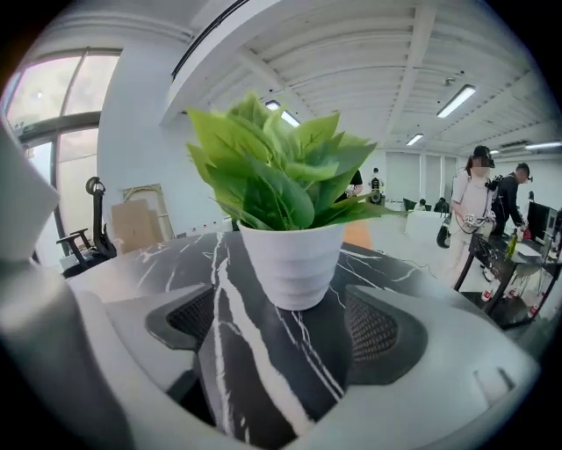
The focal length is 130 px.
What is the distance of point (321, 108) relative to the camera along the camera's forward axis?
7.901 ft

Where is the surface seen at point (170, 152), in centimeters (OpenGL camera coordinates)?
(-217.1, 140.2, -198.8)

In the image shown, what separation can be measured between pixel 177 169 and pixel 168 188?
446mm

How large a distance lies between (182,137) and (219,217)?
2.041 m

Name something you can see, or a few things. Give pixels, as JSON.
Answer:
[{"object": "pot", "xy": [290, 264]}]

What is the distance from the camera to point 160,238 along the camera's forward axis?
1855mm

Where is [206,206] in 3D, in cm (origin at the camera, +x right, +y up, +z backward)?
(-174.7, 39.1, -288.7)

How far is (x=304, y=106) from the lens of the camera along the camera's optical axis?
7.501ft

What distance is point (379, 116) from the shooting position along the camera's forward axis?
7.646ft

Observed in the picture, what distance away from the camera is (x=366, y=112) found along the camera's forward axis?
7.466 ft

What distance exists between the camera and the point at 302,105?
2252mm

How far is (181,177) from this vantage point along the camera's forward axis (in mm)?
2283

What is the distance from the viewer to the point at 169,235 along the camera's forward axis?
2029 millimetres
